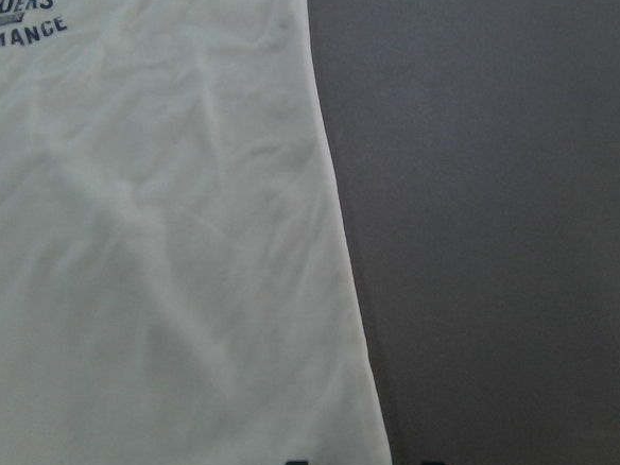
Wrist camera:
The spot at pixel <586, 354> is at a depth of 17.2 cm.
The camera is separated from the spot at pixel <89, 3> by 24.9 cm.
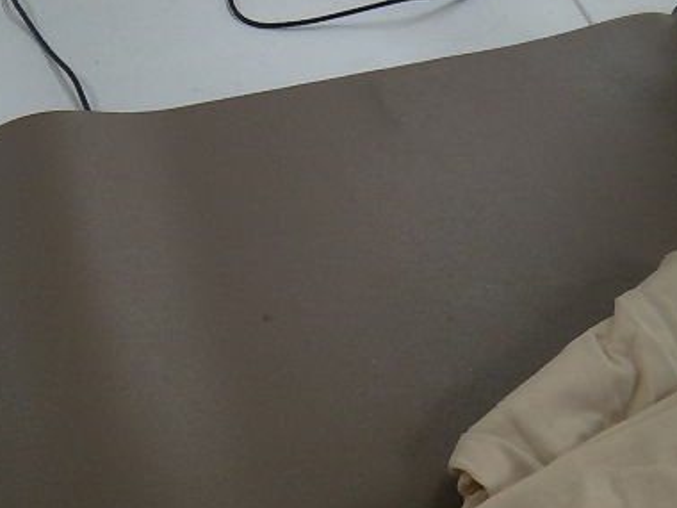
The spot at pixel <4, 357> is at a depth of 29.9 cm.
The camera is separated from the spot at pixel <16, 205> by 33.8 cm.
